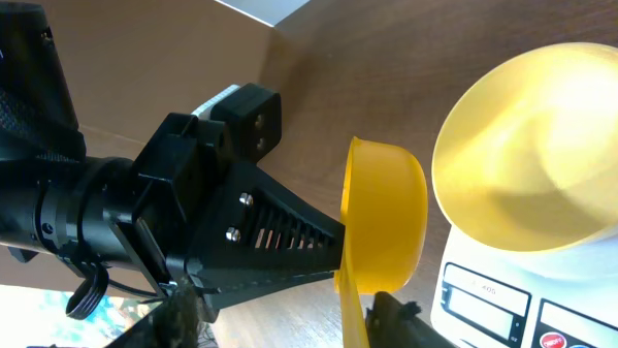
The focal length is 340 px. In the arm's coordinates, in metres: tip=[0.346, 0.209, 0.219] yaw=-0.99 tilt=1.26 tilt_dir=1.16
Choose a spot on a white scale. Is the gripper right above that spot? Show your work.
White scale: pixel (530, 321)
Where the gripper would land: (607, 337)
Offset right in the image ≈ -0.037 m
Offset up in the image ≈ 0.011 m
Image right, in the arm's axes = (cos(yaw), sin(yaw)) = (cos(-0.99), sin(-0.99)) = (0.549, -0.836)
Image up, in the arm's axes = (-sin(yaw), cos(yaw)) = (0.836, 0.549)
Move = offset right × image right + offset up × image up = -0.037 × (0.549, -0.836) + 0.011 × (0.836, 0.549) = (-0.011, 0.037) m
Target = tip + move = (0.346, 0.209) + (-0.011, 0.037) = (0.335, 0.246) m
Length of the move = √((-0.011)² + 0.037²) = 0.039 m
Lined up (within 0.02 m)? 0.039 ≥ 0.02, so no
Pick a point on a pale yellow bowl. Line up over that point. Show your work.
Pale yellow bowl: pixel (526, 154)
Where the gripper would land: (607, 337)
Offset right in the image ≈ 0.005 m, after correcting for the viewing angle (in raw pixels, the point is left of the landing spot)
Offset up in the image ≈ 0.113 m
Image right, in the arm's axes = (cos(yaw), sin(yaw)) = (cos(-0.99), sin(-0.99)) = (0.549, -0.836)
Image up, in the arm's axes = (-sin(yaw), cos(yaw)) = (0.836, 0.549)
Move = offset right × image right + offset up × image up = 0.005 × (0.549, -0.836) + 0.113 × (0.836, 0.549) = (0.097, 0.058) m
Target = tip + move = (0.346, 0.209) + (0.097, 0.058) = (0.443, 0.267) m
Length of the move = √(0.097² + 0.058²) = 0.113 m
Lined up before moving (within 0.02 m)? 0.113 ≥ 0.02, so no
